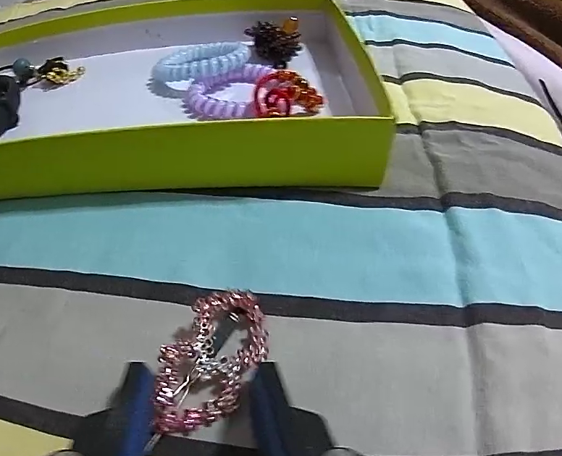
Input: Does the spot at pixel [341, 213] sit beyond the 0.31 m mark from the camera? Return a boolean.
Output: False
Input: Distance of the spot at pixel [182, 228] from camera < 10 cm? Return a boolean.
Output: False
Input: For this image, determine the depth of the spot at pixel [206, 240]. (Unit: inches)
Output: 6.3
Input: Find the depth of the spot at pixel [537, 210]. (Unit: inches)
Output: 6.8
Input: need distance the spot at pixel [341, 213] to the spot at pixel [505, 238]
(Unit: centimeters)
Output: 6.8
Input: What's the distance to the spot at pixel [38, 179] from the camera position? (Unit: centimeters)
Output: 16.4
